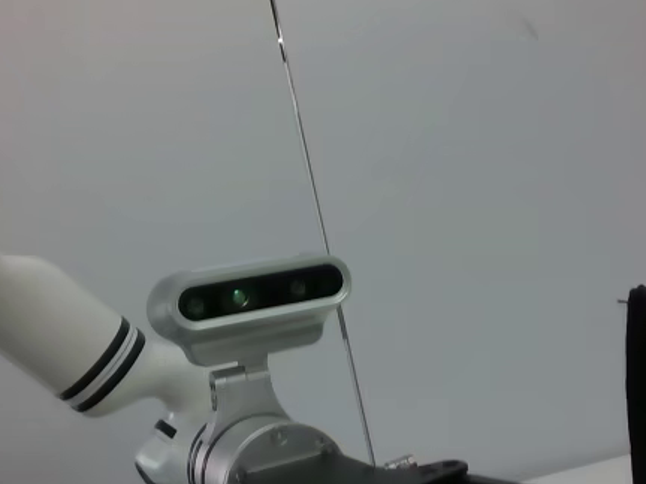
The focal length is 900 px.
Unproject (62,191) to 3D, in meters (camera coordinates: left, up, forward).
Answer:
(0.237, 0.045, 0.841)

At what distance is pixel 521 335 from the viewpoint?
0.887m

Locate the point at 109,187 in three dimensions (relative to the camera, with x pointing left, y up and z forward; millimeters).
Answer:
(196, 50, 847)

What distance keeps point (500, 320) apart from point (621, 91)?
26.0 cm

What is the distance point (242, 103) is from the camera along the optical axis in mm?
867

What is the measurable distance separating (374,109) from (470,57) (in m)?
0.109

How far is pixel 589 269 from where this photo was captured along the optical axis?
0.897m

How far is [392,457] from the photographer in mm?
863

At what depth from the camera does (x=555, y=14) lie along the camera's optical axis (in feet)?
2.966

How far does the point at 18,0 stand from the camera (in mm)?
846

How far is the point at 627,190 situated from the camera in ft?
2.966

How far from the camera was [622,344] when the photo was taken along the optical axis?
0.897 m

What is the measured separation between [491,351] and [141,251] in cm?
35.0

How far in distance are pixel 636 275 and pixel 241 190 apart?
402mm

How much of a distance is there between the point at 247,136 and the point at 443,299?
246mm

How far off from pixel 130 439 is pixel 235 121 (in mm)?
312

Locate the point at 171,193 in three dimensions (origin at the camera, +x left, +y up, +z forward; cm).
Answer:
(14.1, 4.5, 85.4)

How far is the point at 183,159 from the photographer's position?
857 millimetres
